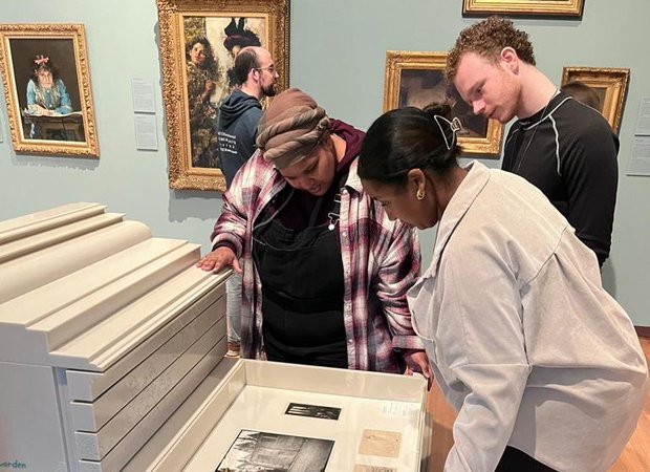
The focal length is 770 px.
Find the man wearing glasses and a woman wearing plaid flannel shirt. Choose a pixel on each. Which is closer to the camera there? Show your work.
Man wearing glasses: at (242, 147), depth ≈ 373.5 cm
Woman wearing plaid flannel shirt: at (317, 249), depth ≈ 237.6 cm
Comparison: 237.6 < 373.5
Answer: woman wearing plaid flannel shirt
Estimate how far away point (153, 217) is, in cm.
506.9
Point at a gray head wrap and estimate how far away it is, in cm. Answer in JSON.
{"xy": [290, 128], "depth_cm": 228.9}
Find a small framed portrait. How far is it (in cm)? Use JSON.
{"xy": [434, 87], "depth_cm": 446.3}
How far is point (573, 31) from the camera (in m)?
4.269
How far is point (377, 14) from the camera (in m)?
4.379
